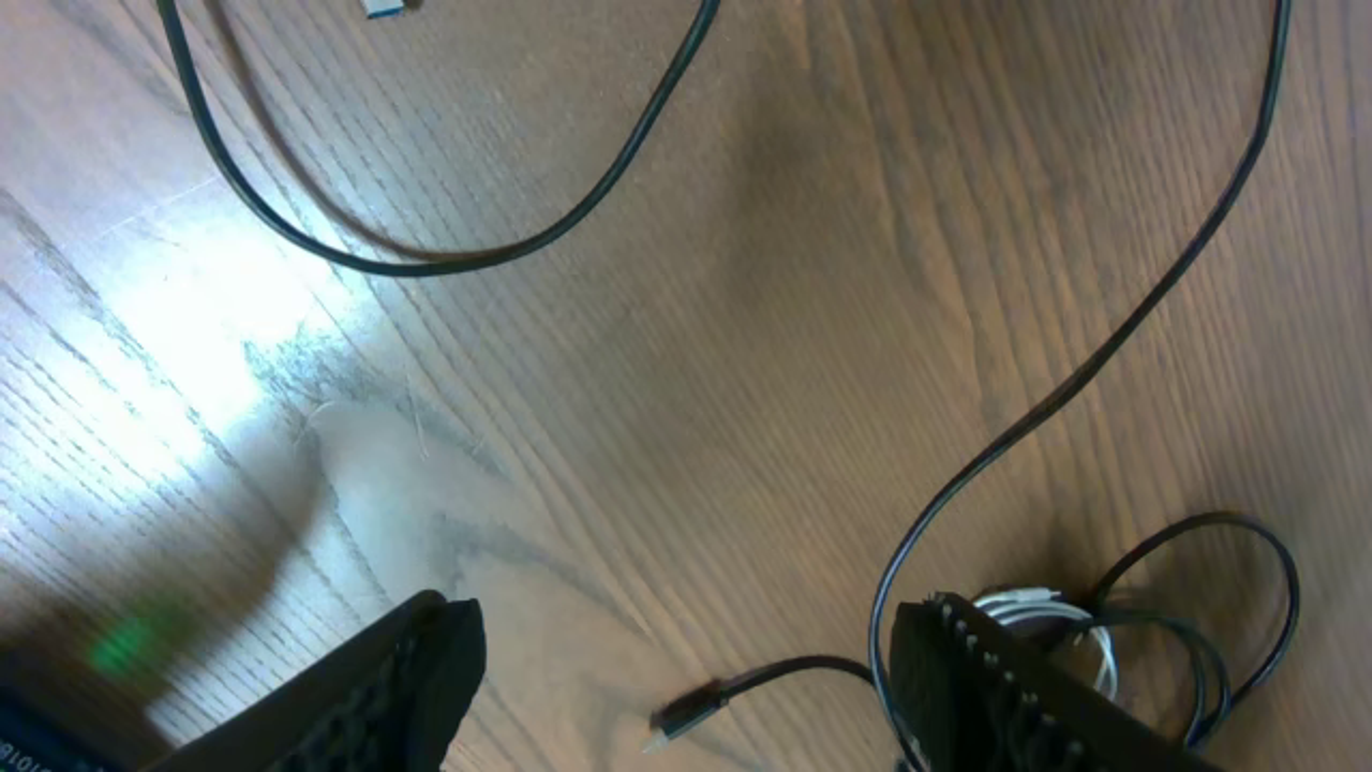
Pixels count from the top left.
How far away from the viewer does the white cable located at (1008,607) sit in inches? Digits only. 13.6
